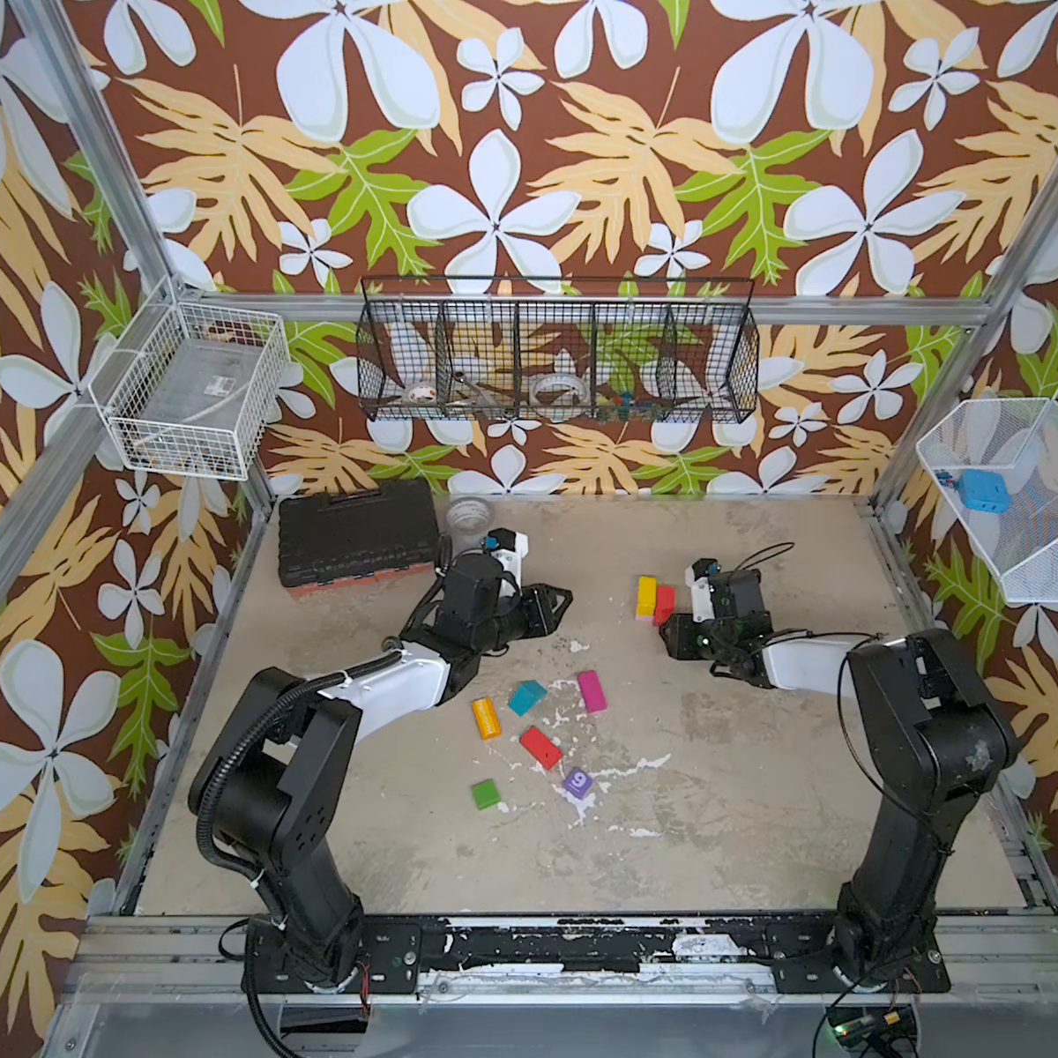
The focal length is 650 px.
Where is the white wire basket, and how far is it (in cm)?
(189, 389), 87.3 cm
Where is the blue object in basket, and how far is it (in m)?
(986, 490), 0.876 m
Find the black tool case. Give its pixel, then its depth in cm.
(346, 535), 112.0 cm
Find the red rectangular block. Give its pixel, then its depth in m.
(532, 740), 0.931 m
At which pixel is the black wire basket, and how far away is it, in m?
(446, 347), 0.985 m
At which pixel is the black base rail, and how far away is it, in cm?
(529, 956), 76.4 cm
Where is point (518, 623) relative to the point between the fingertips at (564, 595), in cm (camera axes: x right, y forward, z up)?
-6.1, -10.0, -3.1
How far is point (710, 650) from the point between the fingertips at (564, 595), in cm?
21.4
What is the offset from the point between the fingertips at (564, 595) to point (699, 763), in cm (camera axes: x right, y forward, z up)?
18.9, -0.2, -23.5
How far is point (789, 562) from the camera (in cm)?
114.2
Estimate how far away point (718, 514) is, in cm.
122.2
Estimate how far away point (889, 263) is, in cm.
91.5
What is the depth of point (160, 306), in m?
0.902
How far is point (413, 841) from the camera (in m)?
0.844
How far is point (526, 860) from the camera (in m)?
0.830
